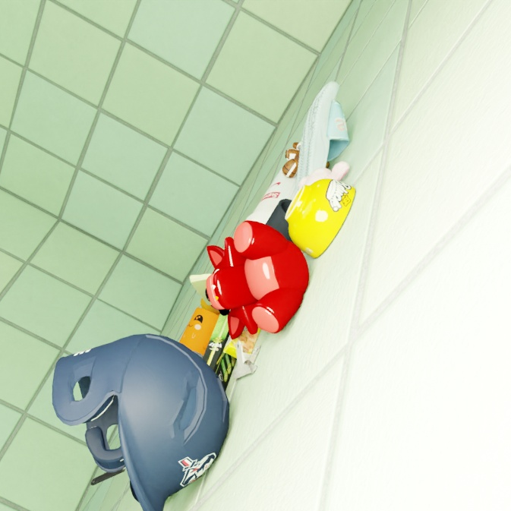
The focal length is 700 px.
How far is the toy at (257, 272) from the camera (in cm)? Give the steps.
Edges: (253, 221), (253, 334)
Real span ≈ 16.2 cm
Apparent span = 334 - 221 = 113 px
Depth = focal length * real span / apparent span = 700 * 16.2 / 113 = 100.4 cm
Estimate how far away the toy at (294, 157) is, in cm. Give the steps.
Edges: (292, 143), (328, 166)
Real span ≈ 8.1 cm
Apparent span = sqrt((328 - 292)^2 + (166 - 143)^2) = 43 px
Depth = focal length * real span / apparent span = 700 * 8.1 / 43 = 131.9 cm
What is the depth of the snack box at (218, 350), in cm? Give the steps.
Edges: (219, 314), (227, 386)
Real span ≈ 12.2 cm
Apparent span = sqrt((227 - 219)^2 + (386 - 314)^2) = 72 px
Depth = focal length * real span / apparent span = 700 * 12.2 / 72 = 118.6 cm
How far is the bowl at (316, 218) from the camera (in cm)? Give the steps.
Edges: (341, 181), (305, 253)
Real span ≈ 11.8 cm
Apparent span = sqrt((341 - 305)^2 + (253 - 181)^2) = 80 px
Depth = focal length * real span / apparent span = 700 * 11.8 / 80 = 103.2 cm
